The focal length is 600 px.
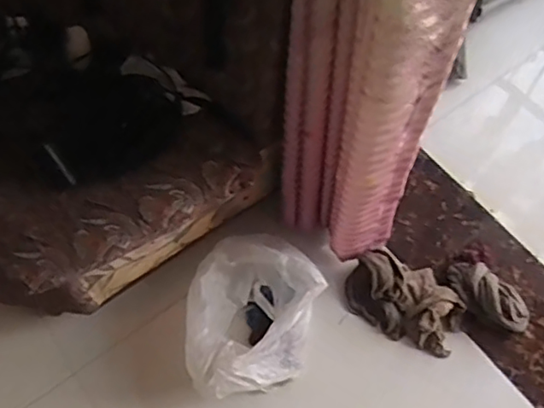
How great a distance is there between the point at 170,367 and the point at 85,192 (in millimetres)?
464

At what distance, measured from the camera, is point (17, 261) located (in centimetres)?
100.1

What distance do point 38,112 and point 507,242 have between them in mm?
1088

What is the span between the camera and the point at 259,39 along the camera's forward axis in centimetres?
94.7

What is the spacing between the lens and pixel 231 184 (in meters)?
1.09

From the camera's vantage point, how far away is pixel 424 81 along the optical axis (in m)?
0.88

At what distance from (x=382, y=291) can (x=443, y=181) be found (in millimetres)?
364

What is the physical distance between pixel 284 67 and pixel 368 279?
1.871 feet

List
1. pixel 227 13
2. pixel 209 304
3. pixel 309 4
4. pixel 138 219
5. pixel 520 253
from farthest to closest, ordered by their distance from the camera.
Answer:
pixel 520 253 > pixel 209 304 > pixel 138 219 > pixel 227 13 > pixel 309 4

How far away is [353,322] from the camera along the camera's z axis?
4.360ft

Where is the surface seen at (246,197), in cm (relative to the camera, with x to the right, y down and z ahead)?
(-5.7, -1.4, 132.2)

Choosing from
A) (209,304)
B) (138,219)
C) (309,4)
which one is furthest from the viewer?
(209,304)

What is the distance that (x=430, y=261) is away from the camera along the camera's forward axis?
4.702ft

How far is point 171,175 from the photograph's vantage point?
42.28 inches

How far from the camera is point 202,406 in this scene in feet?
4.11

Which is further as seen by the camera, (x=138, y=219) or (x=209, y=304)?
(x=209, y=304)

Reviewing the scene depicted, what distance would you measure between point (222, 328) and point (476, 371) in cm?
55.4

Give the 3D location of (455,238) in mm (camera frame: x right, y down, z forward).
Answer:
(441, 83, 1451)

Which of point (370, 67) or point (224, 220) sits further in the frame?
point (224, 220)

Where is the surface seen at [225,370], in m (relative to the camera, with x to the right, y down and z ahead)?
(-0.091, 0.321, 1.153)

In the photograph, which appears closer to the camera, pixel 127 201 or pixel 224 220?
pixel 127 201

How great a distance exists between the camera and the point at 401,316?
52.24 inches

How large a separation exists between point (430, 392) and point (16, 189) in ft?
3.03
